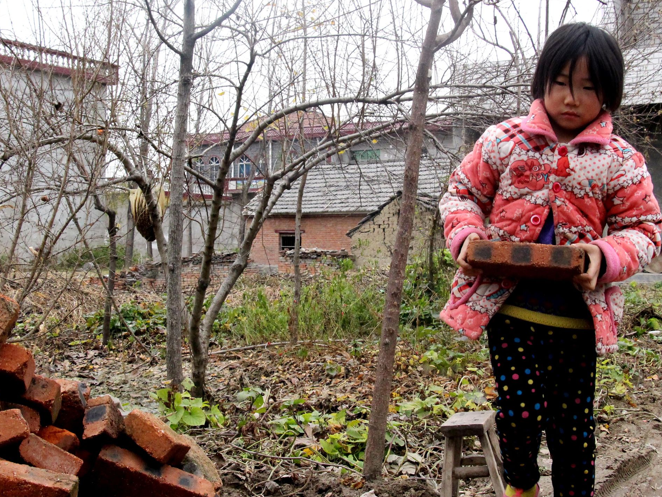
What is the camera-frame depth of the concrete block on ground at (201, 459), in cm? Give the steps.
Edges: (180, 435), (222, 483)
Actual size across the line of sight ≈ 26.0 cm
Size in the image = sqrt((222 - 180)^2 + (483 - 435)^2) = 64 px
Focal length ≈ 650 px
Distance = focal length * actual size / size in the image = 650 * 26.0 / 64 = 264.1 cm
